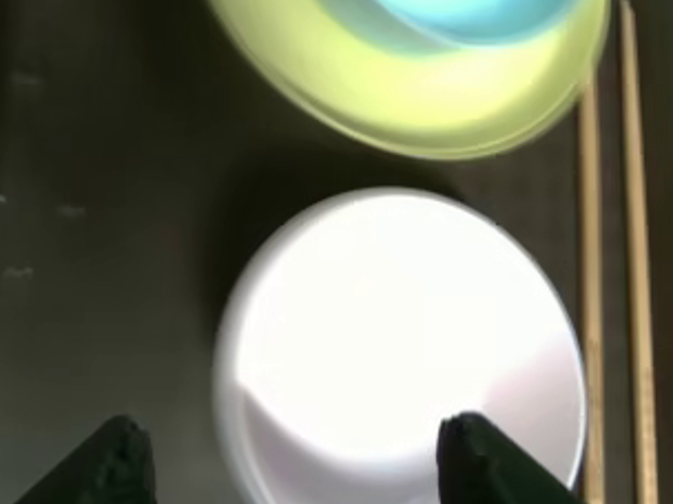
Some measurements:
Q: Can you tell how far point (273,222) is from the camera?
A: 0.267m
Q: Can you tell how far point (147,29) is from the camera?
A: 0.257m
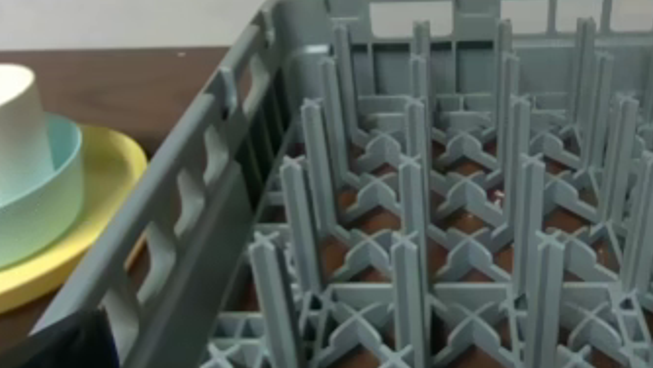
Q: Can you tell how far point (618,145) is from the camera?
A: 0.312m
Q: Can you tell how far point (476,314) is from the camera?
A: 0.297m
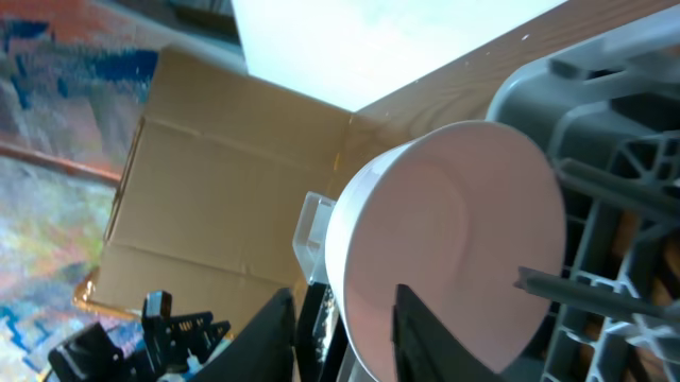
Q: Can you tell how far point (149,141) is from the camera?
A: 1.003m
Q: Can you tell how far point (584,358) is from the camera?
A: 0.205m
